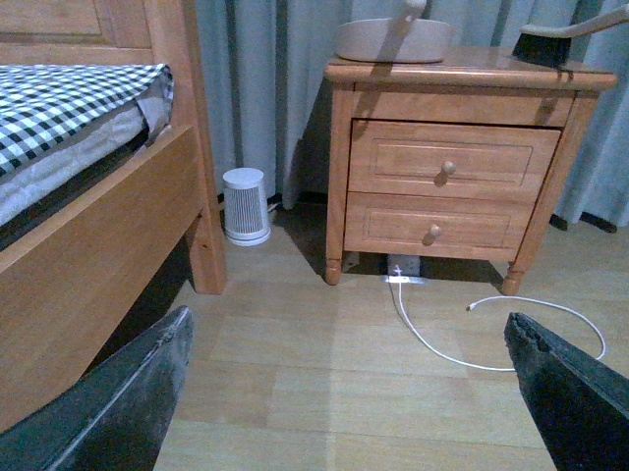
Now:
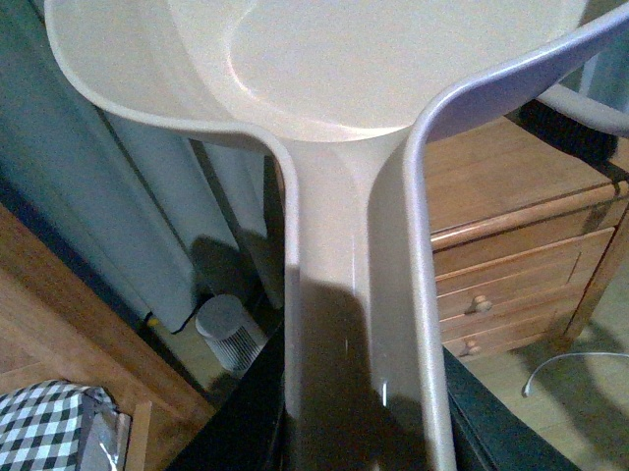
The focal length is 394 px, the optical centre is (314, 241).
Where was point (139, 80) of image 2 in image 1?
out of view
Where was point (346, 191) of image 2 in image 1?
out of view
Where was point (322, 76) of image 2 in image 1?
out of view
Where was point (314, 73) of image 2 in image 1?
out of view
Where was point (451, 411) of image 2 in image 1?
on the gripper
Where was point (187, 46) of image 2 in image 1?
out of view
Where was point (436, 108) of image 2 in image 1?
out of view
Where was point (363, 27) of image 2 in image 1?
out of view
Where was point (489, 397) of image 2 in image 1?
on the gripper
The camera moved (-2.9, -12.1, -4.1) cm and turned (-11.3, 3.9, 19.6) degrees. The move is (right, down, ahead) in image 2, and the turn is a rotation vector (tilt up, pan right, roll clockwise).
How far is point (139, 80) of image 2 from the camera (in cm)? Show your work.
Same point in image 1: out of view, so can't triangulate
Depth: about 15.9 cm
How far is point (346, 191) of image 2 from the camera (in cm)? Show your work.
Same point in image 1: out of view, so can't triangulate
Depth: about 10.3 cm
